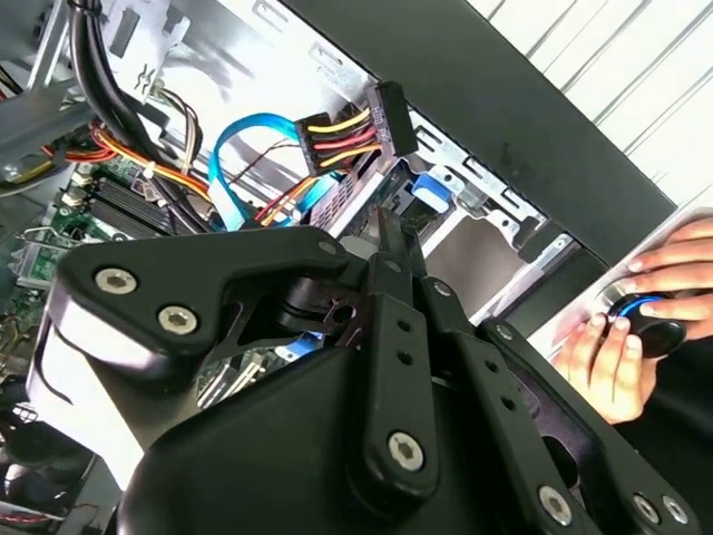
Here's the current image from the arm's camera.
In camera coordinates, pixel [202, 85] has a depth of 311 mm.
In camera coordinates, pixel [138, 134] has a depth of 234 mm.
In camera coordinates, pixel [437, 332] has a depth of 108 mm.
In camera coordinates, pixel [66, 437] has a depth of 348 mm.
